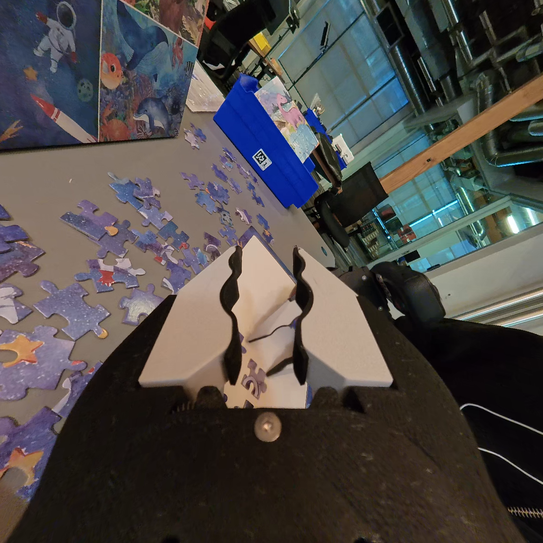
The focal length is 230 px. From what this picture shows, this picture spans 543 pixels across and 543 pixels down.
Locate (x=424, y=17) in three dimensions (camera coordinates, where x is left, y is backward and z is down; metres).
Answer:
(-2.290, -3.400, -3.793)

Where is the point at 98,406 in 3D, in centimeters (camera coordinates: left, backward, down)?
(4.3, -5.7, 3.4)

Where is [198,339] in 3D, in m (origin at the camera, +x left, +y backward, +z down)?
(0.024, -0.075, 0.022)

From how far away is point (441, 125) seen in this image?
4.244 metres

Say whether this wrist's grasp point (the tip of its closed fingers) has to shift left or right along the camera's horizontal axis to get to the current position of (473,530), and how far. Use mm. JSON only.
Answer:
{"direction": "right", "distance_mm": 33}

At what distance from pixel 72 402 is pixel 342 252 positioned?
471.3 centimetres

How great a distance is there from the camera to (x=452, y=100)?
3753mm

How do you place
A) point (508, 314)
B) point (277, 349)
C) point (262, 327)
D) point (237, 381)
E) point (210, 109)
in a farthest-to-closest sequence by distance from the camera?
1. point (508, 314)
2. point (210, 109)
3. point (277, 349)
4. point (262, 327)
5. point (237, 381)

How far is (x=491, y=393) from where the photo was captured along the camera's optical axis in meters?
0.269

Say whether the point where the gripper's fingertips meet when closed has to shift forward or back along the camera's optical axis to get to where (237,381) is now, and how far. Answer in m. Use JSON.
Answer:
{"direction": "forward", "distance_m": 0.071}

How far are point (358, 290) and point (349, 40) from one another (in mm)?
6519

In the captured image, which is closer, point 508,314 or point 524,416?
point 524,416

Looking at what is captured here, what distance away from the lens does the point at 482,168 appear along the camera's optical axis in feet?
11.473

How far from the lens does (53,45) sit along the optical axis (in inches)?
6.07

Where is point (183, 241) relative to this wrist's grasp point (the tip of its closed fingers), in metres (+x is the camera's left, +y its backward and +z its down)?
(0.099, -0.102, -0.019)

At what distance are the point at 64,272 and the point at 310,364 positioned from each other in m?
0.178

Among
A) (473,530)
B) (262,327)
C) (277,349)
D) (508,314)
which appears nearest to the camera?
(473,530)

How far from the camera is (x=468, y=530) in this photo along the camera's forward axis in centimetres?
3.8

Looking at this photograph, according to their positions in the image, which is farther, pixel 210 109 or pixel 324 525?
pixel 210 109

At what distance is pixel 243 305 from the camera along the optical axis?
11.28 inches

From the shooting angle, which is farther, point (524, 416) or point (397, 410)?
point (524, 416)

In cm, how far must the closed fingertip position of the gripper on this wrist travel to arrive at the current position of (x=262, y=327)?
12.7

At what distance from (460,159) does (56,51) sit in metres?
6.257

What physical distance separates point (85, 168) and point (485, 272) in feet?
11.826

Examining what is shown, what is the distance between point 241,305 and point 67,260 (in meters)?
0.170

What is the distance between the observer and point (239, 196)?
428 millimetres

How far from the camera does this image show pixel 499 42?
2543mm
